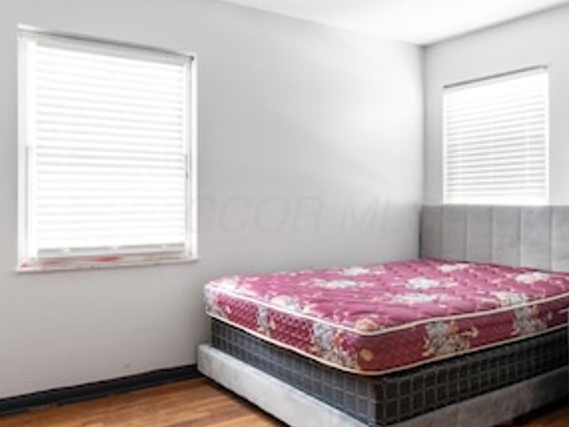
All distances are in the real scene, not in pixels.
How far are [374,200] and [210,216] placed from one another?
1.50 m

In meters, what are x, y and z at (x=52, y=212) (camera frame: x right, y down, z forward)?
(-1.33, -0.01, 3.28)

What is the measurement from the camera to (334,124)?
4.35 metres

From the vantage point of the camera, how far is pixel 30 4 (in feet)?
10.4

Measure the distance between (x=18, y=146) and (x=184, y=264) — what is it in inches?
47.2

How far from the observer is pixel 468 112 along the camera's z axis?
4494 mm

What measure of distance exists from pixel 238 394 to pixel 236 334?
344 mm

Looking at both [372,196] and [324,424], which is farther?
[372,196]

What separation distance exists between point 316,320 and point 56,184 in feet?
5.78

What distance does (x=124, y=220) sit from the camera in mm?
3494

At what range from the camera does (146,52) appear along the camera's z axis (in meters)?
3.56

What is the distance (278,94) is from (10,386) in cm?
251

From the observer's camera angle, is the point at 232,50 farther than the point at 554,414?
Yes

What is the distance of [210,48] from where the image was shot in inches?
148

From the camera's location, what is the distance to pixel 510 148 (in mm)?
4164

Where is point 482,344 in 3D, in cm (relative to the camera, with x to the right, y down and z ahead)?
(97, 64, 267)

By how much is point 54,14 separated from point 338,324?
2383 mm

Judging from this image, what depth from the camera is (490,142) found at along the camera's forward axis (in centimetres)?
432

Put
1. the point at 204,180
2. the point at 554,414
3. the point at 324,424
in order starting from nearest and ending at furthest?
the point at 324,424, the point at 554,414, the point at 204,180

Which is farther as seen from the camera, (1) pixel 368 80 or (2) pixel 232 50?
(1) pixel 368 80

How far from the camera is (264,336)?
2.96 m

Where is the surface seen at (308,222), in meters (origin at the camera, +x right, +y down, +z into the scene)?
(0.19, 0.07, 4.21)

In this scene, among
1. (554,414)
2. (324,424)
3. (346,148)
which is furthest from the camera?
(346,148)
